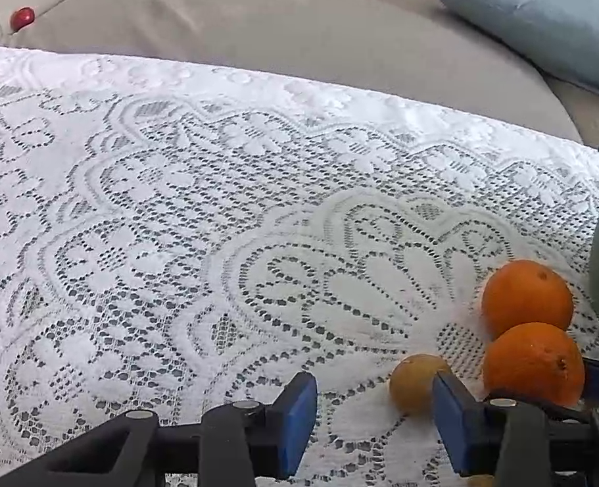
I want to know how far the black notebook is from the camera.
no black notebook in this image
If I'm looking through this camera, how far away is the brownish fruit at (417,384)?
approx. 187 millimetres
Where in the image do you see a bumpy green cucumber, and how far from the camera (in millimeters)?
no bumpy green cucumber in this image
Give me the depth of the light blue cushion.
approx. 575 millimetres
